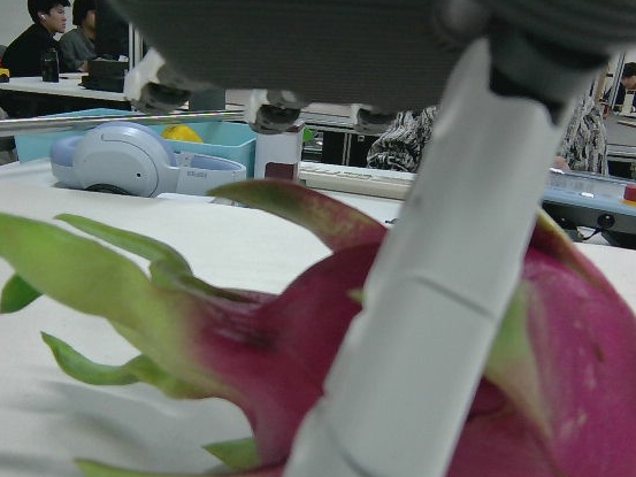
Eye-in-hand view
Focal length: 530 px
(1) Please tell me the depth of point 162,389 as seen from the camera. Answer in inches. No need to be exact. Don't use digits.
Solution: Seven inches
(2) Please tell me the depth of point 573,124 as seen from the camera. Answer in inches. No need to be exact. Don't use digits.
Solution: Fifty-two inches
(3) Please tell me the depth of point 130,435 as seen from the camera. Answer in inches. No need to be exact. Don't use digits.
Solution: Eight inches
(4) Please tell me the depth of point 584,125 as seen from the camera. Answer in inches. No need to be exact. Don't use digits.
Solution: Fifty-two inches
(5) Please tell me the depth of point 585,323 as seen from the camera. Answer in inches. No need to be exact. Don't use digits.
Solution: Five inches
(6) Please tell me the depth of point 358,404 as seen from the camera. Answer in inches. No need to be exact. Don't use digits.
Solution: Three inches
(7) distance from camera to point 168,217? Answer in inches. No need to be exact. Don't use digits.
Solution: Eighteen inches
